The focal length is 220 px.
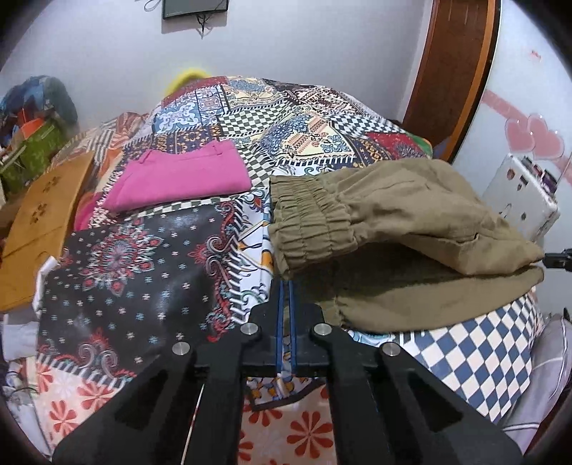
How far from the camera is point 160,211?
0.279 m

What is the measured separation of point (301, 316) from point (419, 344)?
103 mm

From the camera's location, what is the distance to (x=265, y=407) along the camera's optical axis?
13.4 centimetres

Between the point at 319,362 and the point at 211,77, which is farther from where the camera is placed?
the point at 211,77

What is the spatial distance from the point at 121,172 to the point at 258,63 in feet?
4.345

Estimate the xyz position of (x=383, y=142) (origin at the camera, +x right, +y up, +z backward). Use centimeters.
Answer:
(21.3, 19.6, -42.7)

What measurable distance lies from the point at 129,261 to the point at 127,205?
5.66 inches

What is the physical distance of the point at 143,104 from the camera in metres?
1.038

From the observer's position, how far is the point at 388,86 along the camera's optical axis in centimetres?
170.7

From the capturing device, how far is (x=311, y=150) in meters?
0.348

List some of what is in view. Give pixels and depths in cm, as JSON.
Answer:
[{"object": "patchwork bedspread", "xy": [143, 272], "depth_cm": 17.0}, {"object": "olive pants", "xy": [411, 218], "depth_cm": 11.7}]

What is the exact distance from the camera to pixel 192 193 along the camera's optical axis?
298mm

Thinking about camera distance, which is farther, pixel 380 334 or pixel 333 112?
pixel 333 112

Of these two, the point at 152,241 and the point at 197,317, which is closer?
the point at 197,317

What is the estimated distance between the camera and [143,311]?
5.83 inches

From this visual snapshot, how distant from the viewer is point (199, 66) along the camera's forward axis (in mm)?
1042

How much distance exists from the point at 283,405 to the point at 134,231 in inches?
8.85

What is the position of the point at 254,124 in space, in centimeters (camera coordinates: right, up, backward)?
(-8.6, 27.3, -51.5)
